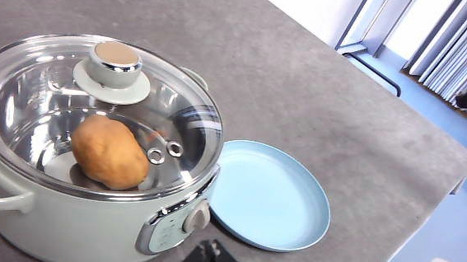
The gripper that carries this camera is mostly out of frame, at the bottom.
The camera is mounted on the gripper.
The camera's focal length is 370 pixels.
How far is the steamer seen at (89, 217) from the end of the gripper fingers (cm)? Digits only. 20.5
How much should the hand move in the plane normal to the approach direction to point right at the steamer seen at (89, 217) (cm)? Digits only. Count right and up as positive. -10.0, -6.9
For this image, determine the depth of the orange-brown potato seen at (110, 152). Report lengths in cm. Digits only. 38.6
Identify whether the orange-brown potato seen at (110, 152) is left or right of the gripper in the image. left
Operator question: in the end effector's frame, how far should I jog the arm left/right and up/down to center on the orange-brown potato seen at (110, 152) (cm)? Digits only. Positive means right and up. -10.2, -3.9
